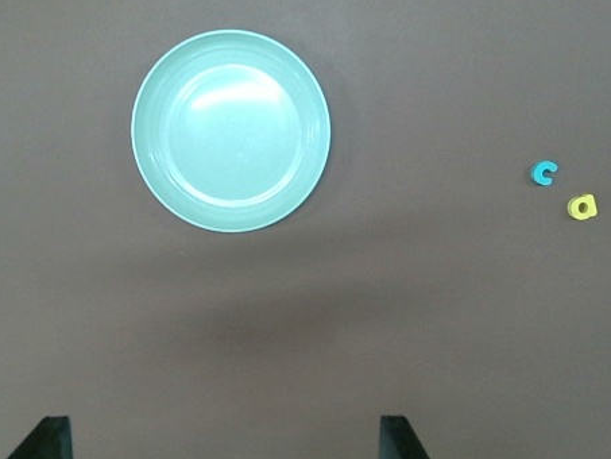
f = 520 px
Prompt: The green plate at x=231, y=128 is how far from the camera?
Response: Around 53.5 cm

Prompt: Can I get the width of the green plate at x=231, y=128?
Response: Around 19.8 cm

